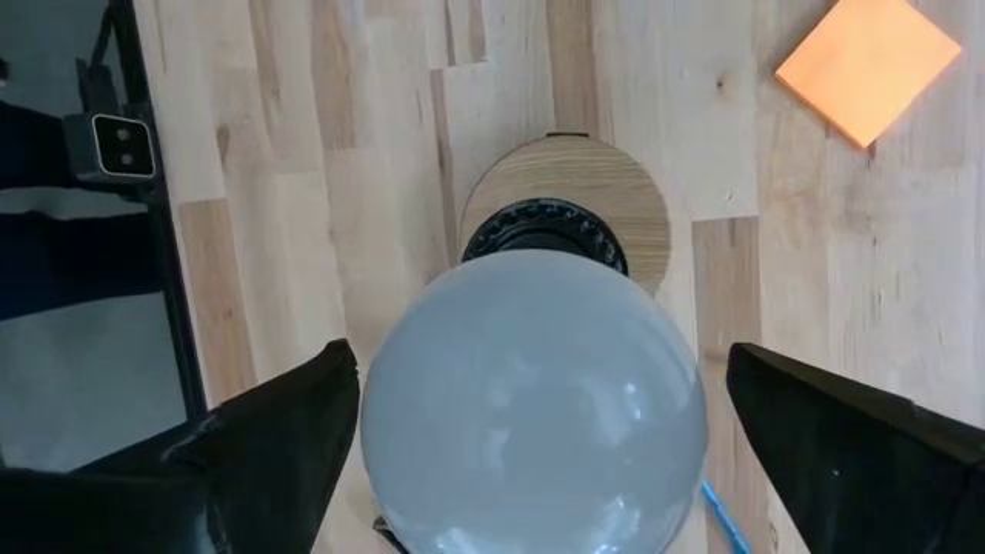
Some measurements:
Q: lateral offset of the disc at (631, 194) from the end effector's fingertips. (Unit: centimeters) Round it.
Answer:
7 centimeters right
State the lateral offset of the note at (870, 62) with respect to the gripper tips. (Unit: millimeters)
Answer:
218 millimeters right
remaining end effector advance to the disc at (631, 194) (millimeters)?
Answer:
around 221 millimeters
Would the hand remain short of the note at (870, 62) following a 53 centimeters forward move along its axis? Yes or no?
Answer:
no
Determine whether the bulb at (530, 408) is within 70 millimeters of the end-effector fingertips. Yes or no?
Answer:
yes
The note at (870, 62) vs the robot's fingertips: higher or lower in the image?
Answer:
higher
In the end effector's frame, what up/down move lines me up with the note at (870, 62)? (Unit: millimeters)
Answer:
75 millimeters up
